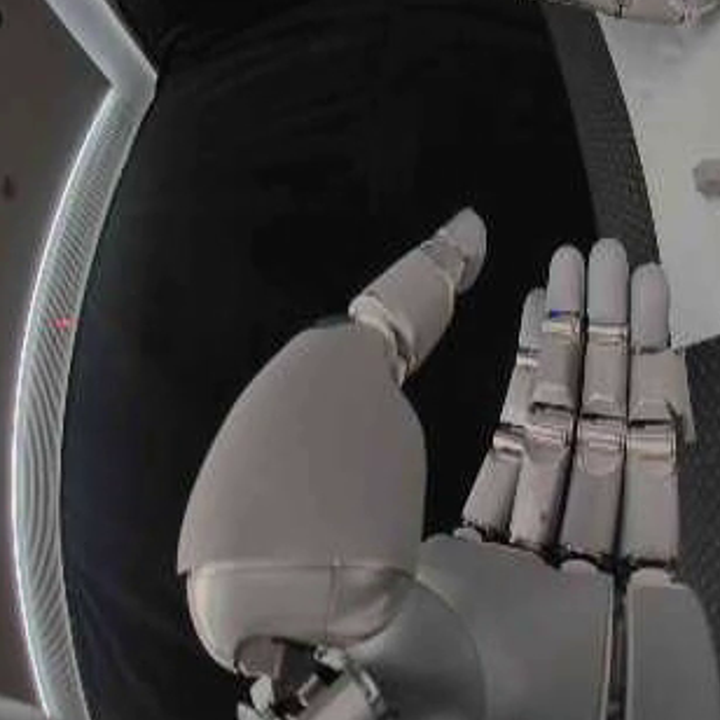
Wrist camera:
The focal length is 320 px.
Point (279, 82) appears at a camera distance of 97.6 cm.
From where the picture was taken, point (618, 38) is about 15.2 cm away.
Measured from the camera, point (653, 85) is 12.3 cm away.
